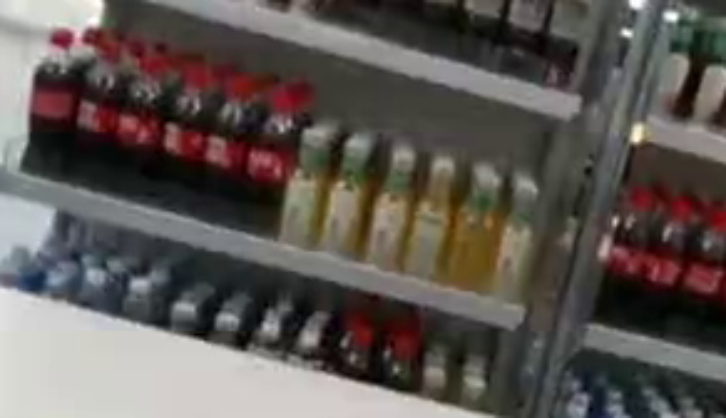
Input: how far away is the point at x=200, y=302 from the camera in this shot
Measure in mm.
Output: Approx. 1447 mm
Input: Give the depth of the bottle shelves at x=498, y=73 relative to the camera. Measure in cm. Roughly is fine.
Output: Approx. 134 cm
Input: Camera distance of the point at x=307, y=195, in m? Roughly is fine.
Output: Approx. 1.37 m
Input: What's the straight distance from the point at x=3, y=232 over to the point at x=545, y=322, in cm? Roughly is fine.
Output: Approx. 121 cm
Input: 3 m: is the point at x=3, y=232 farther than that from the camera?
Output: Nope
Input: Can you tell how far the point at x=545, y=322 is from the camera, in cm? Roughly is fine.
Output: Approx. 128 cm
